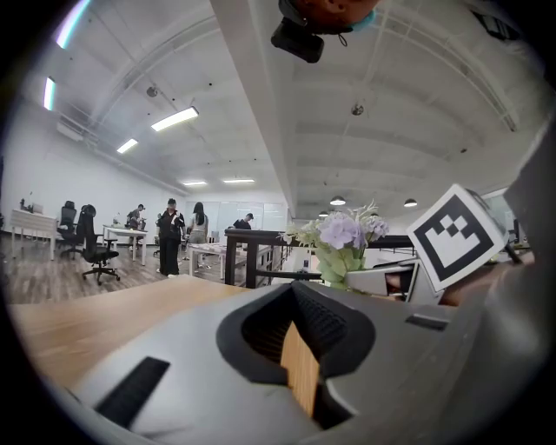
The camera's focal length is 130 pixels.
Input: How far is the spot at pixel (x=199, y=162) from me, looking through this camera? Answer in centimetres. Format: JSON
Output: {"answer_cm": 450}
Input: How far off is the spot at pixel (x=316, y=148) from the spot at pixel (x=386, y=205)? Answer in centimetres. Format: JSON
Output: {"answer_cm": 557}
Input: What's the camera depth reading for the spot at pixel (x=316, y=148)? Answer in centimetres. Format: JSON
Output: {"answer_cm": 360}
